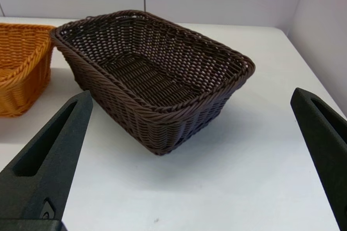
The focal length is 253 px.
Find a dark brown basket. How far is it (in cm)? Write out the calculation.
Position in the image: (152, 79)
Endpoints: (104, 110), (176, 24)
Span in the image = √((176 - 104)² + (110 - 24)²) = 112 px
True span ≈ 18.6 cm
Distance from the camera = focal length × true span / span in the image = 253 × 18.6 / 112 = 42.0 cm
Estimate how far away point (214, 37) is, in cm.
61.0
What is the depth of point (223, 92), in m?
0.289
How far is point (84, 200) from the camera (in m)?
0.275
